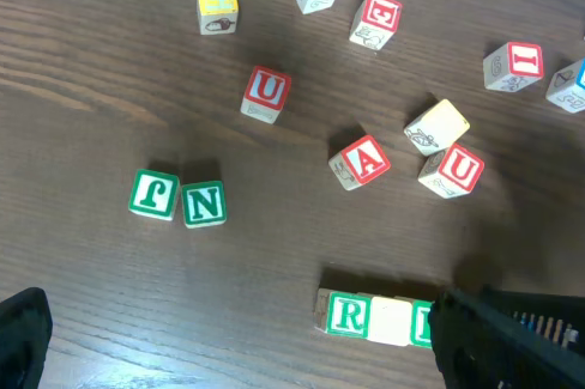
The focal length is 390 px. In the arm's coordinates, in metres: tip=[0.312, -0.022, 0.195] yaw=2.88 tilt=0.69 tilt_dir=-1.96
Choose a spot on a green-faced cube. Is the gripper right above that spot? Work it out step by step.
Green-faced cube: at (155, 187)
Going straight down, the gripper lands at: (204, 280)
Error right in the picture: about -0.037 m
Error up in the picture: about 0.064 m
Picture right, in the arm's axes = (cos(yaw), sin(yaw)) = (cos(2.88), sin(2.88)) = (-0.966, 0.259)
Picture up, in the arm's axes = (-sin(yaw), cos(yaw)) = (-0.259, -0.966)
Move = error right * picture right + error up * picture up = -0.037 * (-0.966, 0.259) + 0.064 * (-0.259, -0.966) = (0.019, -0.071) m
New position = tip + move = (0.312, -0.022) + (0.019, -0.071) = (0.331, -0.093) m
Length of the move = sqrt(0.019^2 + (-0.071)^2) = 0.073 m
Lined up (within 0.02 m)? 0.073 >= 0.02, so no
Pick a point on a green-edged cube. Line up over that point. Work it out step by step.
Green-edged cube: at (418, 304)
Going straight down, the gripper lands at: (204, 280)
Error right in the picture: about 0.151 m
Error up in the picture: about -0.015 m
Picture right, in the arm's axes = (cos(yaw), sin(yaw)) = (cos(2.88), sin(2.88)) = (-0.966, 0.259)
Picture up, in the arm's axes = (-sin(yaw), cos(yaw)) = (-0.259, -0.966)
Move = error right * picture right + error up * picture up = 0.151 * (-0.966, 0.259) + (-0.015) * (-0.259, -0.966) = (-0.142, 0.054) m
New position = tip + move = (0.312, -0.022) + (-0.142, 0.054) = (0.170, 0.032) m
Length of the move = sqrt((-0.142)^2 + 0.054^2) = 0.152 m
Lined up before the move (within 0.02 m)? 0.152 >= 0.02, so no
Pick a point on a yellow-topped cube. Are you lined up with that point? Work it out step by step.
Yellow-topped cube: at (216, 0)
Going straight down, the gripper lands at: (204, 280)
Error right in the picture: about 0.003 m
Error up in the picture: about 0.214 m
Picture right, in the arm's axes = (cos(yaw), sin(yaw)) = (cos(2.88), sin(2.88)) = (-0.966, 0.259)
Picture up, in the arm's axes = (-sin(yaw), cos(yaw)) = (-0.259, -0.966)
Move = error right * picture right + error up * picture up = 0.003 * (-0.966, 0.259) + 0.214 * (-0.259, -0.966) = (-0.058, -0.206) m
New position = tip + move = (0.312, -0.022) + (-0.058, -0.206) = (0.254, -0.228) m
Length of the move = sqrt((-0.058)^2 + (-0.206)^2) = 0.214 m
Lined up (within 0.02 m)? 0.214 >= 0.02, so no
